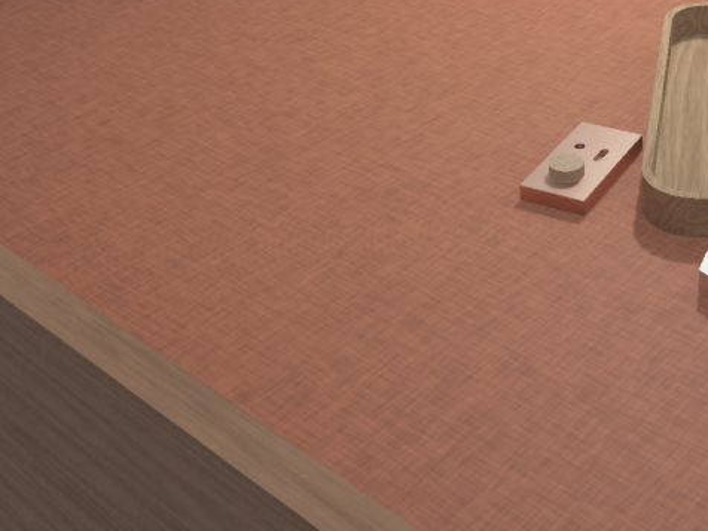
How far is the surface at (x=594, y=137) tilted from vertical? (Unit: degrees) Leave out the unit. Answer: 90
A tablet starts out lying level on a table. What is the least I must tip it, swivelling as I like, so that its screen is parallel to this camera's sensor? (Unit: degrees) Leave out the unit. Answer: 55
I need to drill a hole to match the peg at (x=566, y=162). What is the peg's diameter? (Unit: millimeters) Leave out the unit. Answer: 24
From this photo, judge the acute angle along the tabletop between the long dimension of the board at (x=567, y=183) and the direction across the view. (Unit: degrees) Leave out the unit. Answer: 54
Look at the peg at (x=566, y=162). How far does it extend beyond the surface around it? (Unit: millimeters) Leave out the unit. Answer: 9
